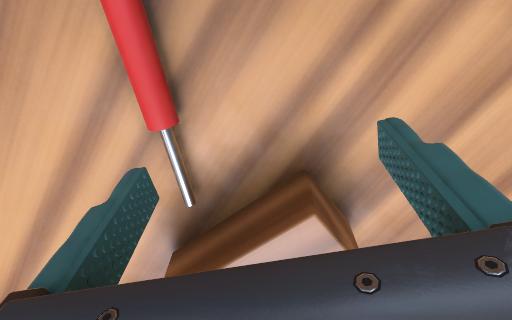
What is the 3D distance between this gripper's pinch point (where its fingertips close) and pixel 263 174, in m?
0.067

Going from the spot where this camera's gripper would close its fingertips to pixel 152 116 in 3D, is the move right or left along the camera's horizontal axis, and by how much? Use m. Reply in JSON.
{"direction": "left", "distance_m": 0.061}

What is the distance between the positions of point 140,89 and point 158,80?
1.1cm

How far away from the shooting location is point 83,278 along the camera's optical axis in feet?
0.327

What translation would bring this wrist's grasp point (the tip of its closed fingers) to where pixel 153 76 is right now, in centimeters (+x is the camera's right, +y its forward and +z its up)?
(-5.8, 1.8, 4.6)

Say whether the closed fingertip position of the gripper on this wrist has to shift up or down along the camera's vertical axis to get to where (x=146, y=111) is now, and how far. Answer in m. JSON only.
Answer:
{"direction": "up", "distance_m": 0.029}

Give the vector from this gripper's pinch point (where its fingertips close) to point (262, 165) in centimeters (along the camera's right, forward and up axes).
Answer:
(0.2, 6.3, -0.3)

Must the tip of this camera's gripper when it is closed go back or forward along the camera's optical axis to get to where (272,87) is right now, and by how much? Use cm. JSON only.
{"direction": "forward", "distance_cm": 3.7}

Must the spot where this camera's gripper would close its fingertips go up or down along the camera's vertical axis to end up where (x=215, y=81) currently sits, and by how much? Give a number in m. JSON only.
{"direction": "up", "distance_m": 0.048}

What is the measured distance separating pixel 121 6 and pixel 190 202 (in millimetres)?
123

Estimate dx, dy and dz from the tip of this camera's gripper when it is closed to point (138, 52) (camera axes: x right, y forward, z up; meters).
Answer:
(-0.063, 0.010, 0.057)

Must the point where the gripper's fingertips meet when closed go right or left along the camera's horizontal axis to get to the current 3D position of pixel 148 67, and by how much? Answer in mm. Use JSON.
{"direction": "left", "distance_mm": 59}

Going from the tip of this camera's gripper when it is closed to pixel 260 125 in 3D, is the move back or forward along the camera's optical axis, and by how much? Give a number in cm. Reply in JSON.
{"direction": "forward", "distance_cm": 4.9}

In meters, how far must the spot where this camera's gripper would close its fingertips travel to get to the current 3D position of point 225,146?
0.061

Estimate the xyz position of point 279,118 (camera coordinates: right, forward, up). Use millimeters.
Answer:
(15, 199, 26)

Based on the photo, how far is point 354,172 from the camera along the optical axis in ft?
0.711

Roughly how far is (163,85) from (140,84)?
1.2 cm

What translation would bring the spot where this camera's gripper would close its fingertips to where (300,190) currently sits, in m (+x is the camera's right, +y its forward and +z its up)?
(0.026, 0.045, -0.018)

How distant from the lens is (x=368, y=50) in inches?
7.01

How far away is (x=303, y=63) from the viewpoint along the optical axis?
18.2 cm
